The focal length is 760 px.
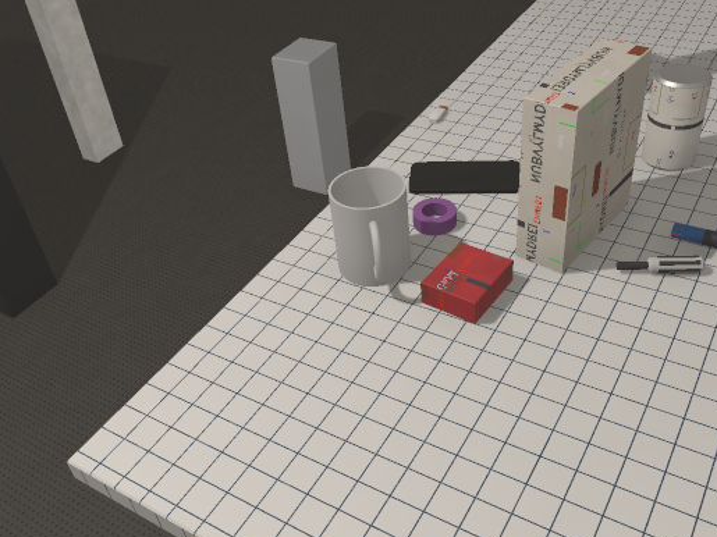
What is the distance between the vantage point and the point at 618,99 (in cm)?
80.1

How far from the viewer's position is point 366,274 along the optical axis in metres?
0.863

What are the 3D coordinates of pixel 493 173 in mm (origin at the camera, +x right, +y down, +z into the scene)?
(180, -127, 1018)

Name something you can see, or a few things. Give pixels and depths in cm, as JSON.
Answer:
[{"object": "box", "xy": [579, 150], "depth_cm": 77.1}, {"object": "mug", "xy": [371, 226], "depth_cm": 80.7}, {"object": "can", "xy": [675, 116], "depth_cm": 94.5}, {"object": "phone", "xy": [464, 177], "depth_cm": 101.7}]

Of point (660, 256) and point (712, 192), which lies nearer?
point (660, 256)

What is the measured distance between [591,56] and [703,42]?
580mm

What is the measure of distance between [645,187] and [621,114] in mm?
183

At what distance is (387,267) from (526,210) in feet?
0.544

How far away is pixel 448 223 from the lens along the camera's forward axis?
931 mm

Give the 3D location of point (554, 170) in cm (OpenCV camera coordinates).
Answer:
(20.2, -10.1, 78.8)

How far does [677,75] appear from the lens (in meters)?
0.939

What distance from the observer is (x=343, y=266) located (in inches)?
34.58

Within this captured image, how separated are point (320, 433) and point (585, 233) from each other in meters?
0.385

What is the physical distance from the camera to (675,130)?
3.137ft

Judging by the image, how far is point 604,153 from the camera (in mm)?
827

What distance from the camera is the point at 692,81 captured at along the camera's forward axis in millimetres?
924
